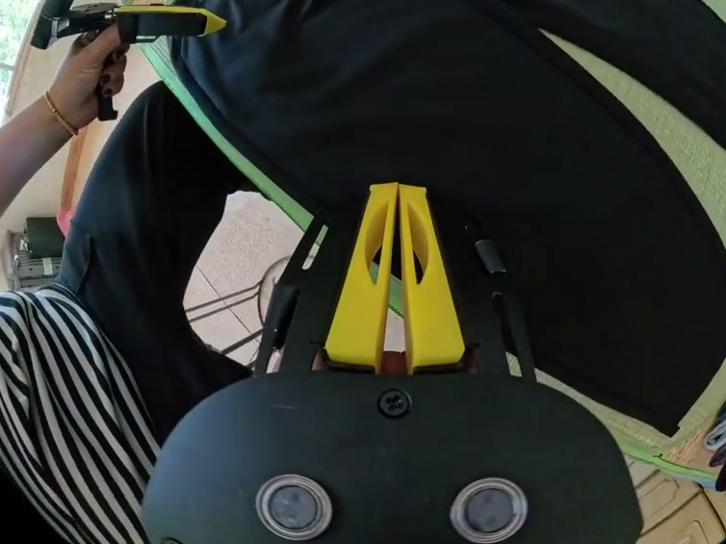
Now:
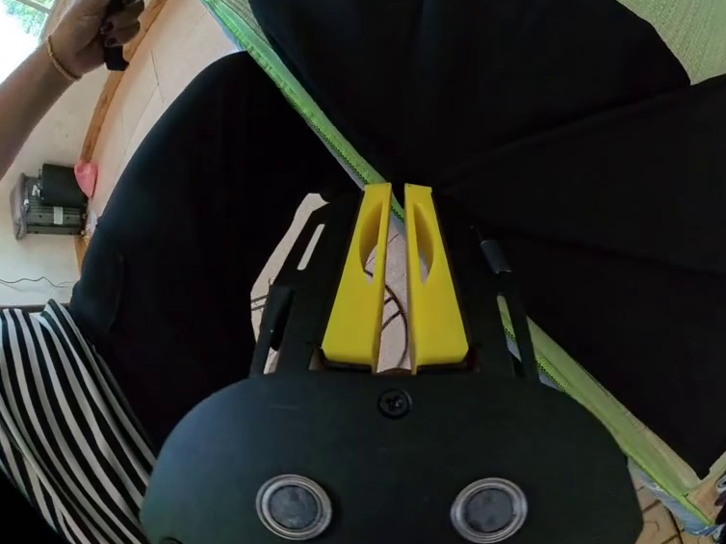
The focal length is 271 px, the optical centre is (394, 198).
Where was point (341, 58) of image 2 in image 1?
[214, 66]
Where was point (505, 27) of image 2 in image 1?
[309, 11]
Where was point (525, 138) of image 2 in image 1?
[317, 84]
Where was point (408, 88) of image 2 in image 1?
[249, 74]
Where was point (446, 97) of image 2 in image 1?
[269, 73]
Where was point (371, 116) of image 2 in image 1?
[230, 100]
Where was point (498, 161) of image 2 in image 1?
[300, 105]
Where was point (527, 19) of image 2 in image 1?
[325, 0]
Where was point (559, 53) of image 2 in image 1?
[345, 16]
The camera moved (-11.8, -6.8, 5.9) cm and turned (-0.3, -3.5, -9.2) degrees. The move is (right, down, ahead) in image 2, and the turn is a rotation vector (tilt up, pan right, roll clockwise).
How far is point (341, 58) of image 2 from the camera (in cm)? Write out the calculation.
In image 1: (214, 66)
Lens distortion: too large to triangulate
Depth by eye ≈ 19.3 cm
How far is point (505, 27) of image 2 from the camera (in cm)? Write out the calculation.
In image 1: (309, 11)
Lens distortion: too large to triangulate
Depth by eye ≈ 16.2 cm
